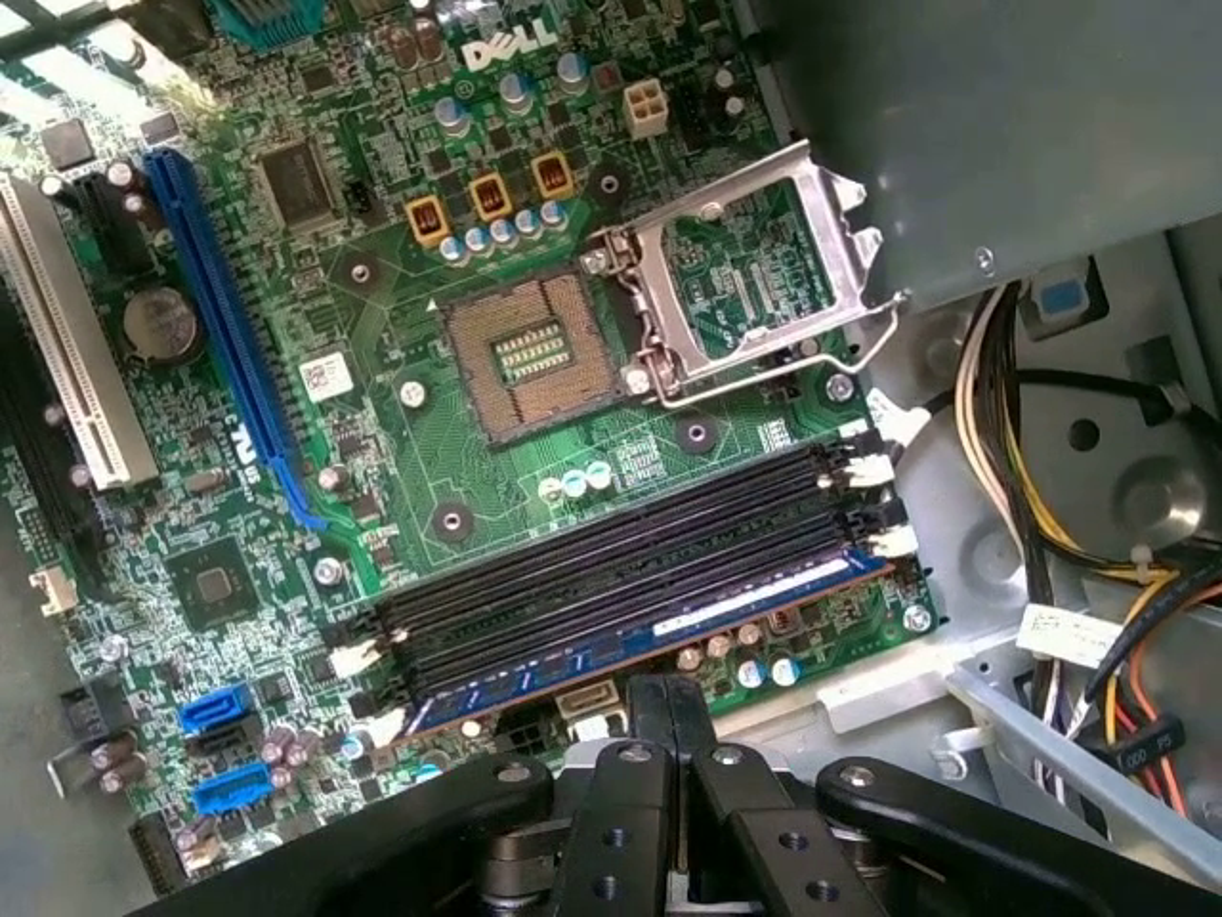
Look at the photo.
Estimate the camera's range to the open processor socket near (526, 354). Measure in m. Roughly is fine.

0.21 m

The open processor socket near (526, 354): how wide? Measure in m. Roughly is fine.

0.04 m

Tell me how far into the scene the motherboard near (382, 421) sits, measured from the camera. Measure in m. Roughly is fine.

0.22 m

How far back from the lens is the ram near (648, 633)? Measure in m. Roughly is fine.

0.20 m

